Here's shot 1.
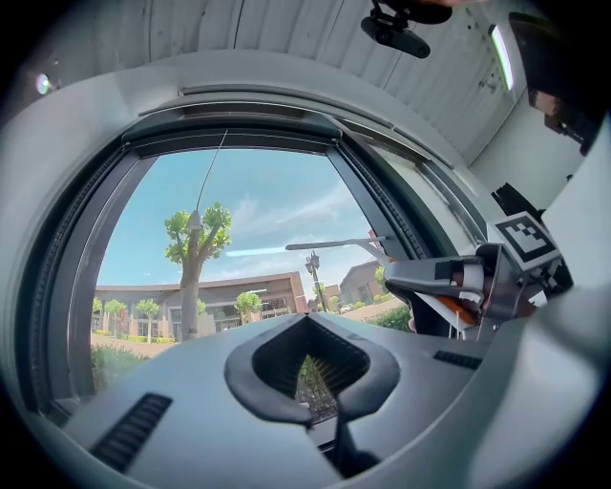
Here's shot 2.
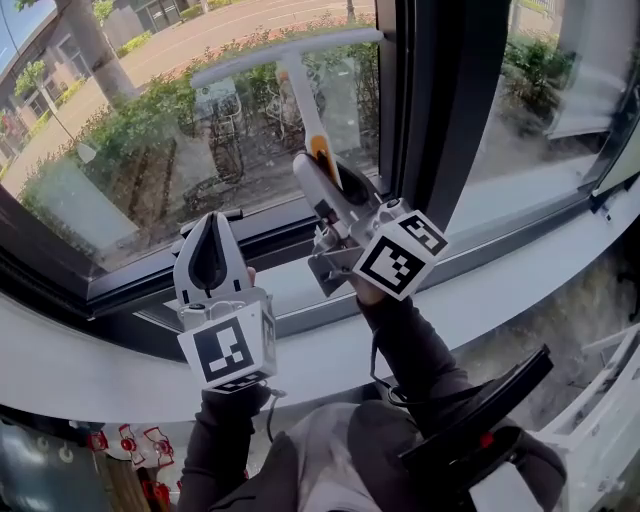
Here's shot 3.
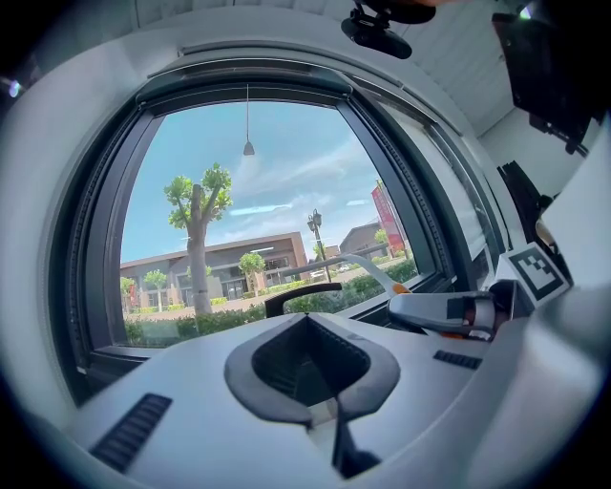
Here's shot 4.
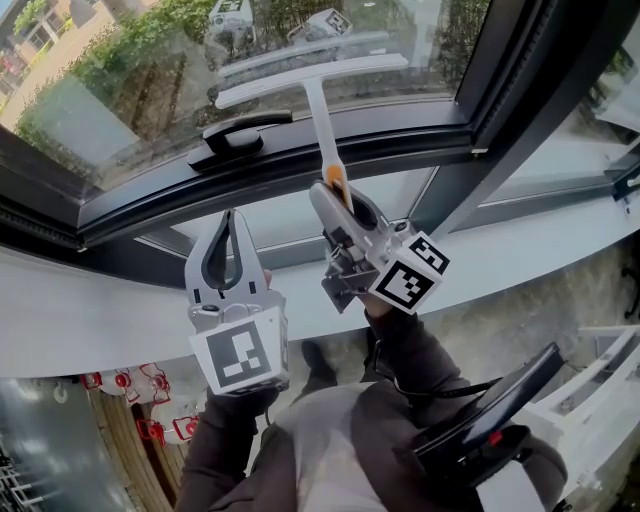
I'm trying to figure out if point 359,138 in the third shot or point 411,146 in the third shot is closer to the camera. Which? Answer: Point 411,146 in the third shot.
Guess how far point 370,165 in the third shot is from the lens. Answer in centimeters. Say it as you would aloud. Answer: Forty-two centimetres.
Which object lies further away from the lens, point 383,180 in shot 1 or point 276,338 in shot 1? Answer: Point 383,180 in shot 1.
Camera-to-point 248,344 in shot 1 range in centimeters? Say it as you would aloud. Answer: Six centimetres.
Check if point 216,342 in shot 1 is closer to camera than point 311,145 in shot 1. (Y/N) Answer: Y.
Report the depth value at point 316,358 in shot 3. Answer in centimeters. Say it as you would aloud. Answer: Nine centimetres.
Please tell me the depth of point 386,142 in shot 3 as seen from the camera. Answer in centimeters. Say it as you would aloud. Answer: Thirty-five centimetres.
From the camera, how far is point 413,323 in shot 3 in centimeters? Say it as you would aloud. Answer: Eleven centimetres.
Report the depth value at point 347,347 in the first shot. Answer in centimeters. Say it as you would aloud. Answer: Six centimetres.
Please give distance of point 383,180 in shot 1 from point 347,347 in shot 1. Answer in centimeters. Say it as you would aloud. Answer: Forty-two centimetres.
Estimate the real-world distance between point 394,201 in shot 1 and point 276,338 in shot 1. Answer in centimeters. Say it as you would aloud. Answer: Thirty-seven centimetres.
